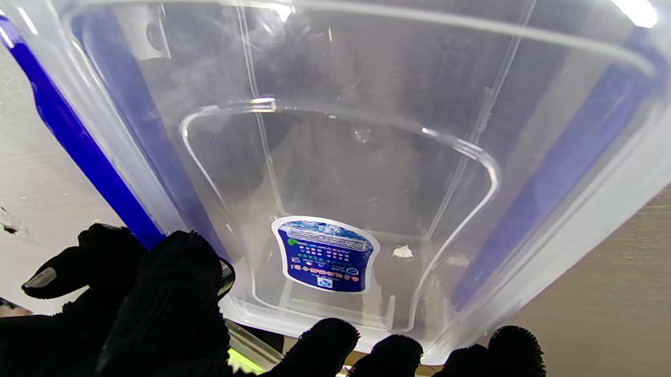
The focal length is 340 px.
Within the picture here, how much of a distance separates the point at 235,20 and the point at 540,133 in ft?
0.344

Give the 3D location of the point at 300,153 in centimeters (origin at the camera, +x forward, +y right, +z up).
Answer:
(13.6, -1.4, 1.3)

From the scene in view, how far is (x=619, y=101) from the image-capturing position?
10.4 cm

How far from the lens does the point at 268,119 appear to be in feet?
0.418

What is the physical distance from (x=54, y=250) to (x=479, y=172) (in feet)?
1.645

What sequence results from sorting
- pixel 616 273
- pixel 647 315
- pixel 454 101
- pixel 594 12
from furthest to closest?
pixel 647 315 > pixel 616 273 > pixel 454 101 > pixel 594 12

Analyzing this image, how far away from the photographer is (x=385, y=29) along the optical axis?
104mm

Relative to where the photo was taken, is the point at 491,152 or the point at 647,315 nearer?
the point at 491,152

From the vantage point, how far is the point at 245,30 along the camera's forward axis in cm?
10.9

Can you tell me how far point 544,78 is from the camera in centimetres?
10.5

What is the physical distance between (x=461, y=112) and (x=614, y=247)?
5.87 inches

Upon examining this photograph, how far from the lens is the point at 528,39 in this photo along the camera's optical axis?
0.325ft

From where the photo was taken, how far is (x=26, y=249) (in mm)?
434

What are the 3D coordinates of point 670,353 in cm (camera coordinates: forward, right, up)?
(27.6, 27.4, -13.5)

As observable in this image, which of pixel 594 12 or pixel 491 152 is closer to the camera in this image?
pixel 594 12

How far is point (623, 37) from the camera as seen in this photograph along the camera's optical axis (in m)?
0.094
